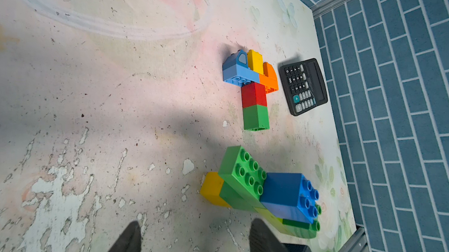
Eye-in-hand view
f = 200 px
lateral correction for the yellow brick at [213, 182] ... Right
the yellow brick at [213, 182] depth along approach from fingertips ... 0.14 meters
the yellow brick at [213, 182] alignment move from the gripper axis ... 0.02 meters right, 0.12 meters down
